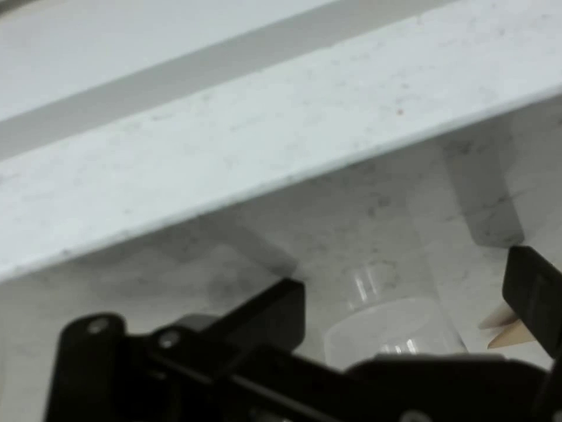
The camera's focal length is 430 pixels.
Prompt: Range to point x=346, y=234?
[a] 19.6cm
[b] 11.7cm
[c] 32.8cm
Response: b

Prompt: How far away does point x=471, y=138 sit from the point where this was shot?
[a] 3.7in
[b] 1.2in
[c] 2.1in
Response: a

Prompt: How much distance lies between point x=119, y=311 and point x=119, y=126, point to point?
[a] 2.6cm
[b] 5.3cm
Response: b

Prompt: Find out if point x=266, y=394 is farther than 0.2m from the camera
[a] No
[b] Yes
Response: a

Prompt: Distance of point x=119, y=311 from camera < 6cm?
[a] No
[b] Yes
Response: a

